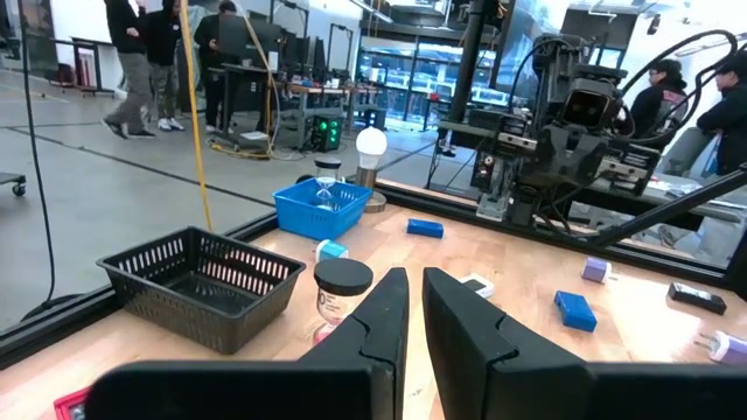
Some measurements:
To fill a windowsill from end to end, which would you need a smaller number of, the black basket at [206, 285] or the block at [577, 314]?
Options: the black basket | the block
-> the black basket
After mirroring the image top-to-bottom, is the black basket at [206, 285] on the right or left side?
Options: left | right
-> left
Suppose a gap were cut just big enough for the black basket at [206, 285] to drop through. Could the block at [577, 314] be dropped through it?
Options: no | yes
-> yes
